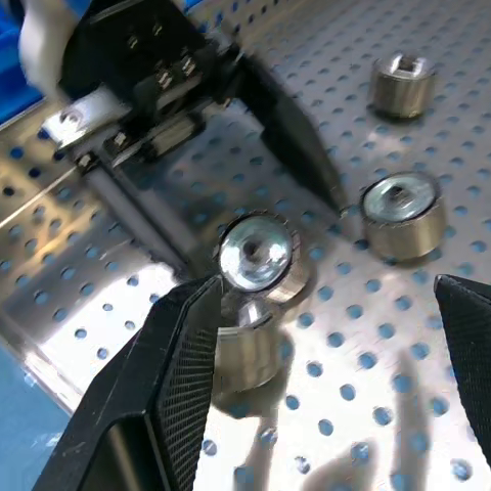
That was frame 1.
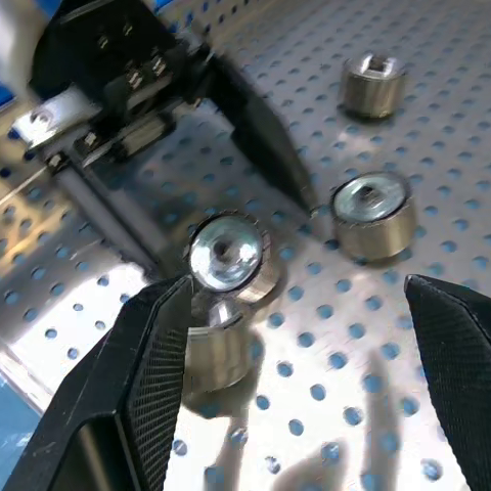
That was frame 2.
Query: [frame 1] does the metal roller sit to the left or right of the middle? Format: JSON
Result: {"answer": "right"}
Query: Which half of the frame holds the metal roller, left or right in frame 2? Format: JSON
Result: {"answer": "right"}
